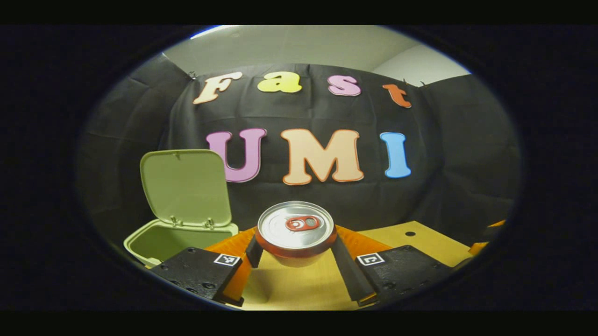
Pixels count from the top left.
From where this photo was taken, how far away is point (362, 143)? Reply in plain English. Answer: The camera sees point (362, 143) at a depth of 626 millimeters.
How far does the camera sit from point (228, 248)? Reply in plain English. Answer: Point (228, 248) has a depth from the camera of 90 millimeters.
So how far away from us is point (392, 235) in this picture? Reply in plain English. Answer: The distance between the camera and point (392, 235) comes out to 574 millimeters.
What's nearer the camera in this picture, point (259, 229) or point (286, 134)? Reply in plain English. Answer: Of point (286, 134) and point (259, 229), the one nearer the lens is point (259, 229).
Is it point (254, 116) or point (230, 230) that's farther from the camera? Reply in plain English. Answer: Between point (254, 116) and point (230, 230), the greater distance from the camera belongs to point (254, 116).
